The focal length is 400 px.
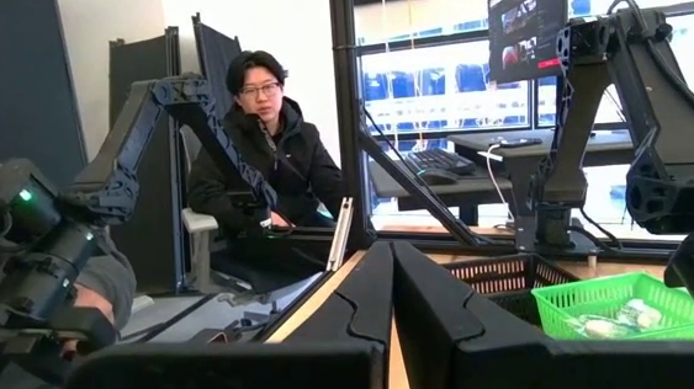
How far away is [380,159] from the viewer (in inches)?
29.71

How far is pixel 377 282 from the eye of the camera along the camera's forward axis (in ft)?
0.26

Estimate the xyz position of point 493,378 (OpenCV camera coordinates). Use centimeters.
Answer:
(1.7, 2.1, 4.6)

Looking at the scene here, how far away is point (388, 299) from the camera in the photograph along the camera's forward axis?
0.07 meters

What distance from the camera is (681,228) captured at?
26.3 centimetres

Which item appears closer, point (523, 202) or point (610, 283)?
point (610, 283)

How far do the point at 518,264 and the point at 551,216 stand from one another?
0.15 metres

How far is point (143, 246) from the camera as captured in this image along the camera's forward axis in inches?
107.22

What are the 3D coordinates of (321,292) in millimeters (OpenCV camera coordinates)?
(-39, 150, 620)

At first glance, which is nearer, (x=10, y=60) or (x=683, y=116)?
(x=683, y=116)

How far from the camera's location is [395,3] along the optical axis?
3381 millimetres

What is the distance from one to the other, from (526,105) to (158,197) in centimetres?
287.4

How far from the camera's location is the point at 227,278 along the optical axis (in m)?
1.55

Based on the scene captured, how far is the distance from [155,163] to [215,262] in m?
1.34

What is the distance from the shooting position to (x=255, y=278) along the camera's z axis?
145.9 centimetres

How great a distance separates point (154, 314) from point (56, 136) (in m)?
1.12

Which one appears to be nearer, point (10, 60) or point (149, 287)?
point (10, 60)

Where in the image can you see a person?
(263,150)
